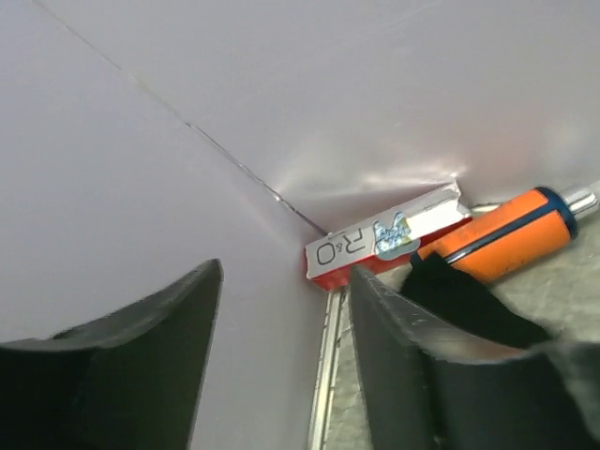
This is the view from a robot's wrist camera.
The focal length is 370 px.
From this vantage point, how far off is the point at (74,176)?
23 cm.
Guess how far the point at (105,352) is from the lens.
6 cm.
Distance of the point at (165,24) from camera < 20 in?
Yes.
